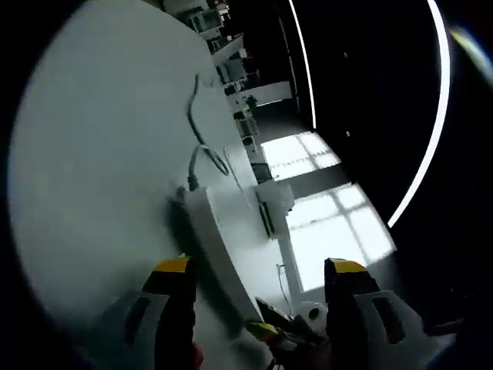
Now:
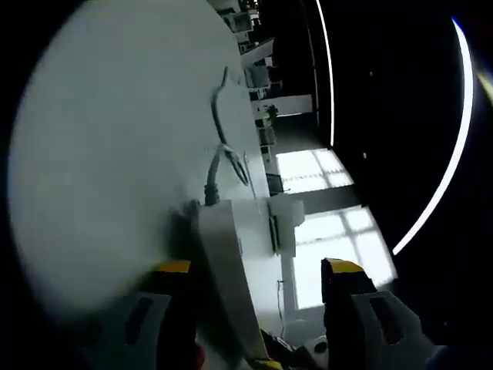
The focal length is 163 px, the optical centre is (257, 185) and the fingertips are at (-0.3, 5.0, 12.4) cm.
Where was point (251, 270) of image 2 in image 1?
[247, 259]
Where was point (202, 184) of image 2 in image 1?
[186, 175]
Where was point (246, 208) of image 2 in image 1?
[233, 200]
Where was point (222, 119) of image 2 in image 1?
[198, 123]
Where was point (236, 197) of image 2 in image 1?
[220, 189]
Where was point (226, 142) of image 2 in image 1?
[204, 143]
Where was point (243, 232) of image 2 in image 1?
[232, 225]
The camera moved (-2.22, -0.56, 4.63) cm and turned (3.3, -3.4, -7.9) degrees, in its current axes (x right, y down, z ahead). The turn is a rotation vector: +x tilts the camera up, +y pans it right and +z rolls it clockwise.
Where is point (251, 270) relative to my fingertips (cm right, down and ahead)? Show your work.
Same point in image 1: (247, 259)
Lens distortion: small
Corrected for the turn = (247, 259) rotated by (-3.3, 3.4, 7.9) degrees = (246, 269)
Shift in x = 246 − 251 = -5 px, too small to triangulate
Estimated depth ≈ 31.4 cm
Right of the camera ≈ -1.3 cm
Down from the camera ≈ 18.4 cm
From the fingertips = (right, down, depth) − fingertips = (-1.3, 18.4, 31.4) − (-0.3, 5.0, 12.4) = (-1.0, 13.4, 19.0) cm
Would the fingertips close on that exact spot? no
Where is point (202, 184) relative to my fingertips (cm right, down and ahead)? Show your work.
Same point in image 1: (186, 175)
Lens distortion: small
Corrected for the turn = (186, 175) rotated by (-3.3, 3.4, 7.9) degrees = (199, 176)
Shift in y = 176 − 184 = -8 px, too small to triangulate
Estimated depth ≈ 16.6 cm
Right of the camera ≈ -5.8 cm
Down from the camera ≈ -0.1 cm
From the fingertips = (right, down, depth) − fingertips = (-5.8, -0.1, 16.6) − (-0.3, 5.0, 12.4) = (-5.5, -5.1, 4.2) cm
Would the fingertips close on that exact spot? no
